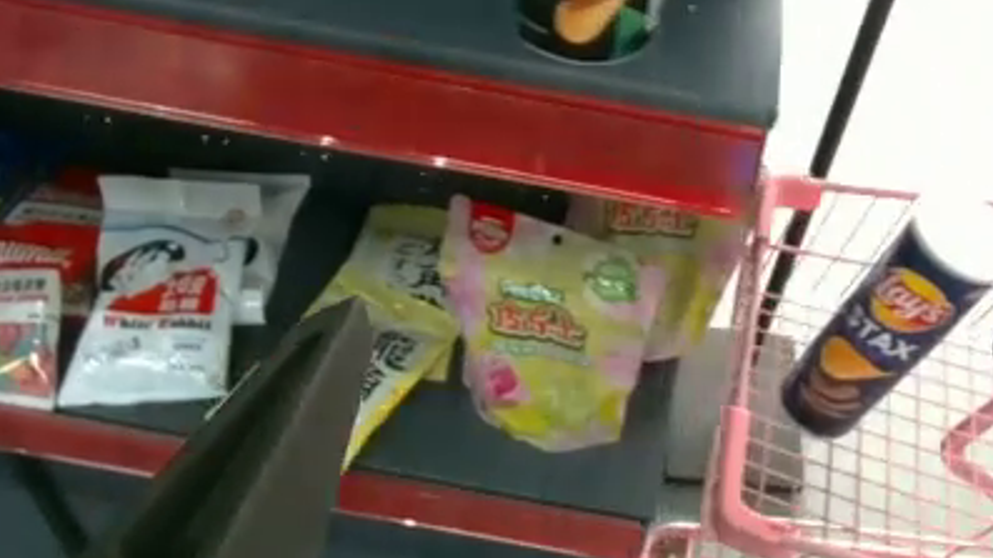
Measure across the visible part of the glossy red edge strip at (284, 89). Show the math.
True span ≈ 3.9 cm
Opposite edges: (276, 136), (293, 45)
Apparent span = √((293 − 276)² + (136 − 45)²) = 93 px
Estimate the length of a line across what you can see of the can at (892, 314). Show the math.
True span ≈ 6.1 cm
Opposite edges: (858, 288), (934, 346)
Apparent span = √((934 − 858)² + (346 − 288)²) = 96 px
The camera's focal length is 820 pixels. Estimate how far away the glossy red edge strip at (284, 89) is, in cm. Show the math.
Depth = focal length × true span / apparent span = 820 × 3.9 / 93 = 34.4 cm
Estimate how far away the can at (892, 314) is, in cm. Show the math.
Depth = focal length × true span / apparent span = 820 × 6.1 / 96 = 52.1 cm
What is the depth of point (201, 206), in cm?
76.3
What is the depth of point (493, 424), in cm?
72.1
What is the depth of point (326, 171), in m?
0.83
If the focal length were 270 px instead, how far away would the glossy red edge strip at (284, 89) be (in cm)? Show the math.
Depth = focal length × true span / apparent span = 270 × 3.9 / 93 = 11.3 cm
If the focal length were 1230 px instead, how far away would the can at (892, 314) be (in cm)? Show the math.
Depth = focal length × true span / apparent span = 1230 × 6.1 / 96 = 78.2 cm
